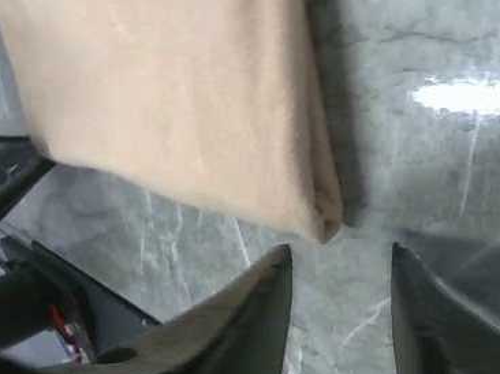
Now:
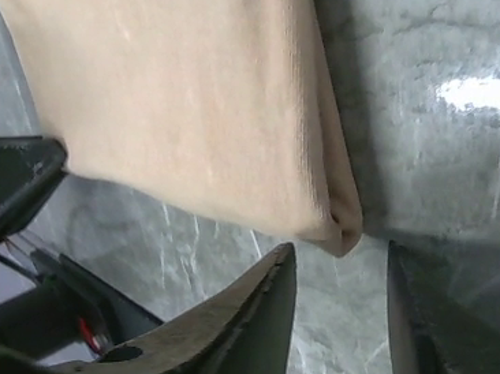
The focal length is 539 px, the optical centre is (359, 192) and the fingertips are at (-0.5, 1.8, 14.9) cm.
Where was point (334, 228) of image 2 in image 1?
[317, 219]
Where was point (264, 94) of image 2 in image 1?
[256, 93]
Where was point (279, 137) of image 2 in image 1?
[269, 133]
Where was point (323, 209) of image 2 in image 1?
[308, 201]
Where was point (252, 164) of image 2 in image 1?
[241, 157]
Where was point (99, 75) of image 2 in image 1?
[88, 66]
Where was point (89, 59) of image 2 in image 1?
[79, 50]
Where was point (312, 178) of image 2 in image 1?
[299, 172]
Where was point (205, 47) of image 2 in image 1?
[200, 46]
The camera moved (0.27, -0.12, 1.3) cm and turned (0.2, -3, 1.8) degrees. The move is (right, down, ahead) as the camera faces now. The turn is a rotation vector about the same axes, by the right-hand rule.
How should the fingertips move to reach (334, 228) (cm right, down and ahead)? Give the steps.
In image 1: (317, 219)
Lens distortion: small
Without the rotation = (317, 219) rotated by (-0.2, 3, -1.8) degrees = (346, 222)
Disparity in x = 346 - 334 = 12 px
Pixels from centre = 346 - 359 = -13 px
Depth = (focal length * move right - pixels from centre * move ahead) / disparity = (539 * 0.27 - (-13) * 1.3) / 12 = (145.53 - (-16.9)) / 12 = 162.43 / 12 = 13.5 cm
Right of the camera = (x - centre x) * depth / focal length = (334 - 359) * 13.5 / 539 = -0.6 cm
Down from the camera = (y - centre y) * depth / focal length = (228 - 192) * 13.5 / 539 = 0.9 cm
Offset = (right, down, depth) - fingertips = (-0.6, 0.9, 13.5) - (-0.5, 1.8, 14.9) = (-0.1, -0.9, -1.4) cm
Between the fingers? maybe
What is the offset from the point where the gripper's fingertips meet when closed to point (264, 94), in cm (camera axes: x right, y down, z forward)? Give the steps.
In image 1: (256, 93)
Lens distortion: small
Without the rotation = (256, 93) rotated by (-0.2, 3, -1.8) degrees = (282, 99)
Disparity in x = 282 - 264 = 18 px
Pixels from centre = 282 - 359 = -77 px
Depth = (focal length * move right - pixels from centre * move ahead) / disparity = (539 * 0.27 - (-77) * 1.3) / 18 = (145.53 - (-100.1)) / 18 = 245.63 / 18 = 13.6 cm
Right of the camera = (x - centre x) * depth / focal length = (264 - 359) * 13.6 / 539 = -2.4 cm
Down from the camera = (y - centre y) * depth / focal length = (94 - 192) * 13.6 / 539 = -2.5 cm
Offset = (right, down, depth) - fingertips = (-2.4, -2.5, 13.6) - (-0.5, 1.8, 14.9) = (-1.9, -4.3, -1.3) cm
Between the fingers? no
